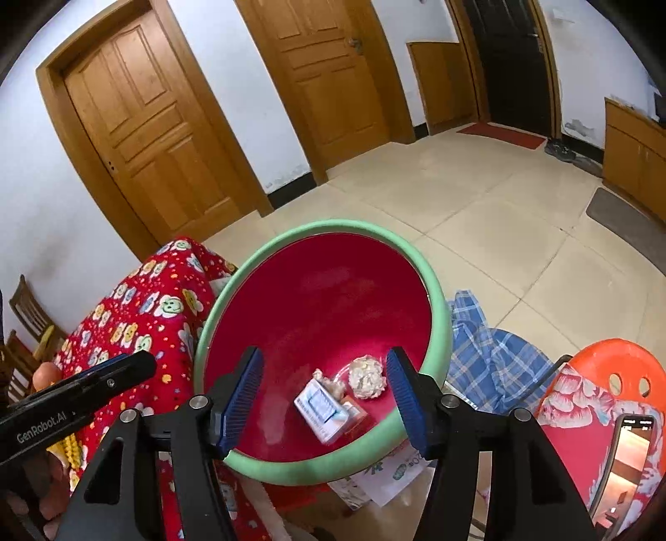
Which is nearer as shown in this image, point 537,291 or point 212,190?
point 537,291

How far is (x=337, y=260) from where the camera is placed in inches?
11.35

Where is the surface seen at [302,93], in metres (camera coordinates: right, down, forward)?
(-0.176, -1.375, 1.464)

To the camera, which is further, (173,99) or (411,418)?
(173,99)

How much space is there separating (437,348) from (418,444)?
8.6 cm

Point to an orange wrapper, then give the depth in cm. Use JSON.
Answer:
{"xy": [354, 409], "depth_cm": 32.5}

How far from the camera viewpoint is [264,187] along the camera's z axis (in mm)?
1579

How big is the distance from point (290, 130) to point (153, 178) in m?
1.00

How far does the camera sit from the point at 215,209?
1.70 metres

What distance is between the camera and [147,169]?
1.31 meters

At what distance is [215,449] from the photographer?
62mm

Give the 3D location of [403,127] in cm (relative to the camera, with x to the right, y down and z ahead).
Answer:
(62.8, -130.6, 178.3)

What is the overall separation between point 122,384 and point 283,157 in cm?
167.3

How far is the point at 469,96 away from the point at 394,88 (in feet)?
3.13

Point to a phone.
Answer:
[624,457]

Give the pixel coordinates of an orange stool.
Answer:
(616, 366)

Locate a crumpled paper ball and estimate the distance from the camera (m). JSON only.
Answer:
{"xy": [366, 376], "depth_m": 0.359}

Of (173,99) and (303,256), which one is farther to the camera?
(173,99)

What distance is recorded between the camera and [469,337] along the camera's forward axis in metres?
0.52

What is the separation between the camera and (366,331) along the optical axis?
1.230 ft

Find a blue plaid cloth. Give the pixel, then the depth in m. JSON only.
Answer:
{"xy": [490, 358], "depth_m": 0.536}

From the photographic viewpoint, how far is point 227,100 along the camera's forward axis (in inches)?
44.87
